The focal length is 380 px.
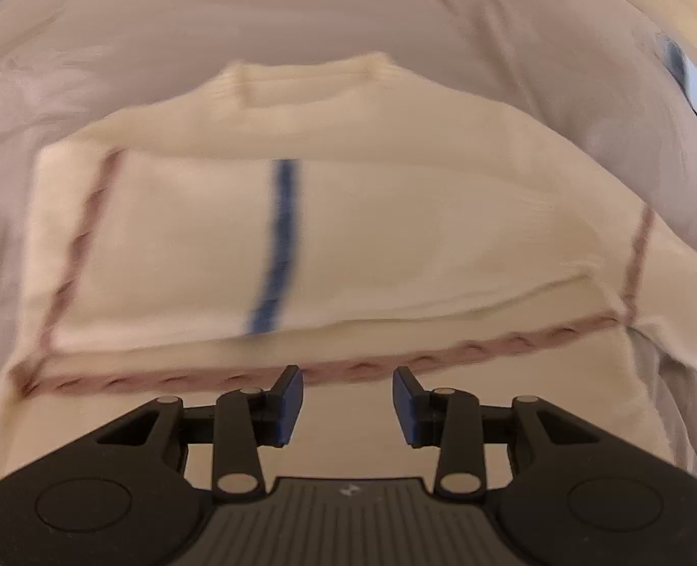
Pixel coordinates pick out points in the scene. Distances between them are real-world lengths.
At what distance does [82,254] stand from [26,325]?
2.45 inches

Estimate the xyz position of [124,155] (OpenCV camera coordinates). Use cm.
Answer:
(-17.6, -10.0, 25.0)

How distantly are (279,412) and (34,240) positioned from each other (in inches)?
9.85

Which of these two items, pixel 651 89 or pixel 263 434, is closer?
pixel 263 434

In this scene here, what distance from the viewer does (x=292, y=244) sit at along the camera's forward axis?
0.235 m

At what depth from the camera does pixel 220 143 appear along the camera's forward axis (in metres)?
0.269

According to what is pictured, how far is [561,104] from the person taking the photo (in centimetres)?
32.5

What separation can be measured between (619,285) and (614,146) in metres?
0.159

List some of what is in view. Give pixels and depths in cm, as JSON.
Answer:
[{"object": "cream sweater", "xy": [410, 242], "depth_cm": 25.0}]

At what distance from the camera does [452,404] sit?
0.094 meters

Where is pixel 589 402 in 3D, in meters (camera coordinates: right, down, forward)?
(0.151, 0.075, 0.196)

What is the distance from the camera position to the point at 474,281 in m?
0.242

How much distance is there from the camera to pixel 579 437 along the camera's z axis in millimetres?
72

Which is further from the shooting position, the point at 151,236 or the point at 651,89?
the point at 651,89

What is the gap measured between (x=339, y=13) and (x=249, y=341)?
39.0 centimetres

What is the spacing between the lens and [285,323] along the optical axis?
0.679 ft

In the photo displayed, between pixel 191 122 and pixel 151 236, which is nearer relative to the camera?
pixel 151 236

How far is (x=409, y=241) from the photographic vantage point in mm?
250
